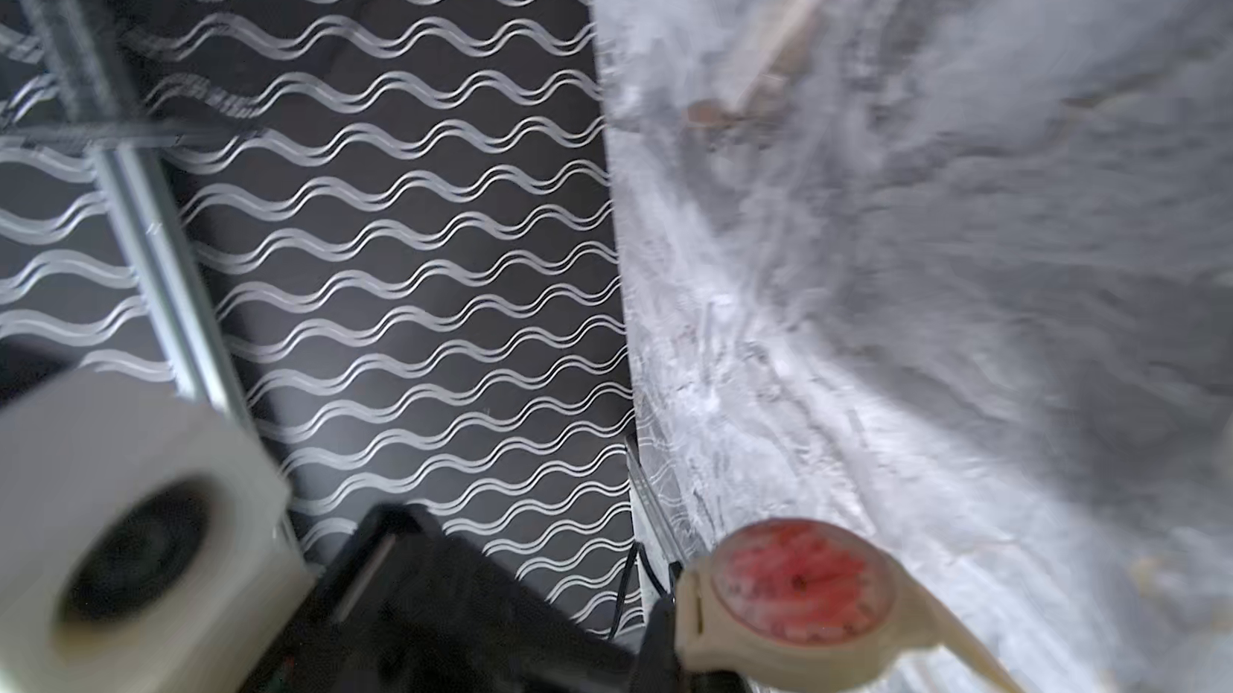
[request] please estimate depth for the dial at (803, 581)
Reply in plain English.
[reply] The distance between the camera and the dial at (803, 581) comes out to 78 mm.
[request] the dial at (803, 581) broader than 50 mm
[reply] No.
